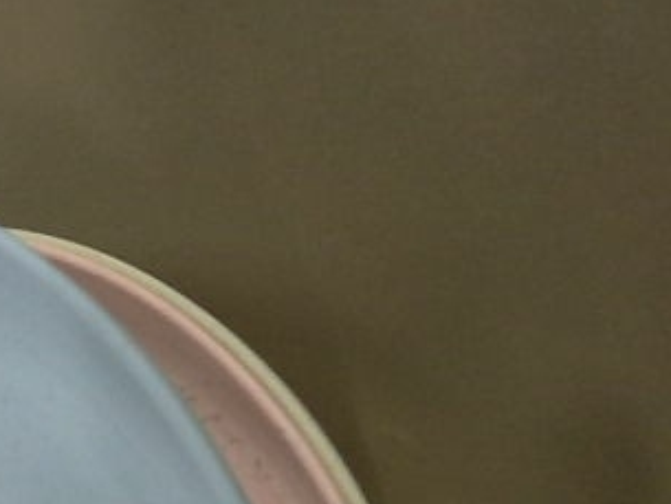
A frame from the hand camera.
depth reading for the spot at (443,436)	0.221 metres
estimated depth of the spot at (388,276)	0.227 metres
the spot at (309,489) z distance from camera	0.202 metres
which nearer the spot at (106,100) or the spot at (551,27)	the spot at (551,27)
